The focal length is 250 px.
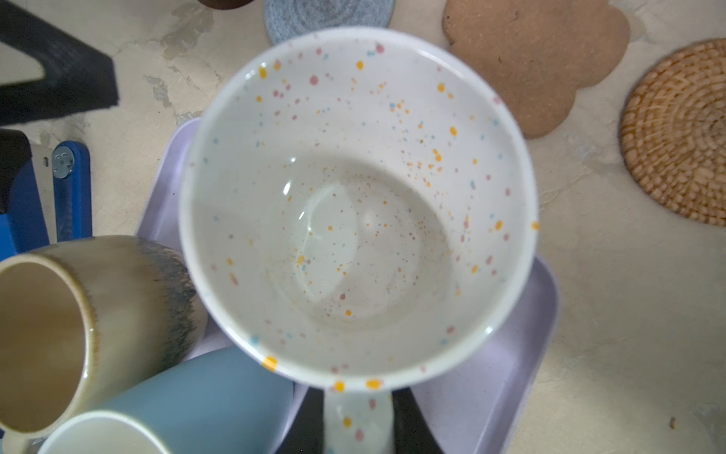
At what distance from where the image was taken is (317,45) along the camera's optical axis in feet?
0.241

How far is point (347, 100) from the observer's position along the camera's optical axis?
0.296 feet

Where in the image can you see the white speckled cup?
[357, 204]

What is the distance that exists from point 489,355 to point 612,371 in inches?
2.88

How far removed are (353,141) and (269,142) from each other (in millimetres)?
35

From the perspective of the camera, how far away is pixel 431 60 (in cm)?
7.4

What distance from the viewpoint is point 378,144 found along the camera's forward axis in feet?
0.352

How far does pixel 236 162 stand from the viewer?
0.078 meters

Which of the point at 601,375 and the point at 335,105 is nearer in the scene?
the point at 335,105

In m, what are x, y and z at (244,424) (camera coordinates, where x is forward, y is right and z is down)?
(0.124, -0.056, 0.091)

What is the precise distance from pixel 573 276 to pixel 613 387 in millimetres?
66

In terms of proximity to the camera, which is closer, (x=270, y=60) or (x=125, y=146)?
(x=270, y=60)

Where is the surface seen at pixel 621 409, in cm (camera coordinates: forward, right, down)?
(15.7, 16.2, 10.7)

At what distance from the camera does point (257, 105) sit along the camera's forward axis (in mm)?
76

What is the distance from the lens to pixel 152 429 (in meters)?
0.095

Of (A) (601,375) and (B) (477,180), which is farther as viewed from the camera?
(A) (601,375)

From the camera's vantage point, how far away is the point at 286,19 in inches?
8.17

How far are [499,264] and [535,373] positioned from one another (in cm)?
13.7
